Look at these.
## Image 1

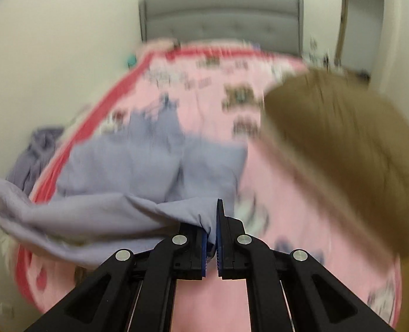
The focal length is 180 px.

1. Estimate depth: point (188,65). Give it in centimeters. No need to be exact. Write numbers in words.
one hundred five centimetres
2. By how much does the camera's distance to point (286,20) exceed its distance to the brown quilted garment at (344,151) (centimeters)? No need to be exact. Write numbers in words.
eighty-three centimetres
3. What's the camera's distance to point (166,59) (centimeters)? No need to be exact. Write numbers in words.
one hundred seventeen centimetres
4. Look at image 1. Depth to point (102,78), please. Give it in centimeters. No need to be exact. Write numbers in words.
one hundred eight centimetres
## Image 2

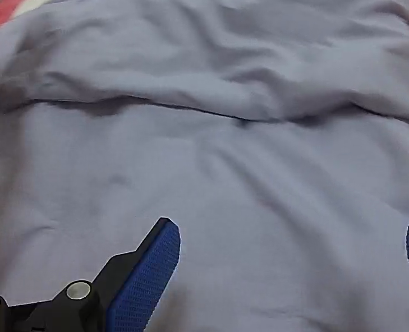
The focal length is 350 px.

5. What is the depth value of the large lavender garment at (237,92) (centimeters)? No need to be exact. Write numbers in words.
twenty-six centimetres
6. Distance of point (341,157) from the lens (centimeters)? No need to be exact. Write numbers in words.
twenty centimetres
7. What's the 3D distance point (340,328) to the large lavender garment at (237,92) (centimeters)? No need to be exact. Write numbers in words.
eighteen centimetres
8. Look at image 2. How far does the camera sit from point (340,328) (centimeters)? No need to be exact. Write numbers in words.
fourteen centimetres
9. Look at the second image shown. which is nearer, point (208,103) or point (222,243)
point (222,243)
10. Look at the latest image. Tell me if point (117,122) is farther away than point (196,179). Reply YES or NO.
YES
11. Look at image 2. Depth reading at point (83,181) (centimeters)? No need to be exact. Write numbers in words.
twenty-three centimetres
